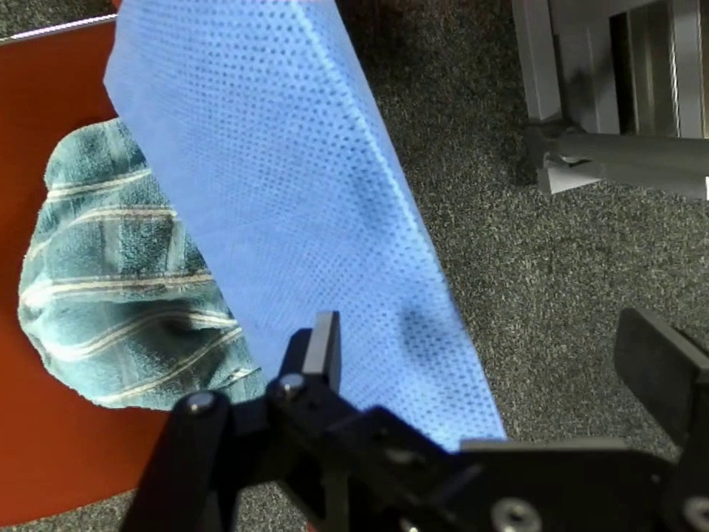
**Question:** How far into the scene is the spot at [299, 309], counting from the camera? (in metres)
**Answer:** approximately 0.248 metres

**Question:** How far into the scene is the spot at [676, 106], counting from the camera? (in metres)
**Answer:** approximately 0.695 metres

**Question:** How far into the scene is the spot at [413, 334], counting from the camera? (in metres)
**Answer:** approximately 0.189 metres

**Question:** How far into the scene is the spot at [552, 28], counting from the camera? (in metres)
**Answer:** approximately 0.812 metres

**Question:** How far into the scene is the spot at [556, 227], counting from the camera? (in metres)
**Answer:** approximately 0.999 metres

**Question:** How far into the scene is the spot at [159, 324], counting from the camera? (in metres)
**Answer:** approximately 0.469 metres

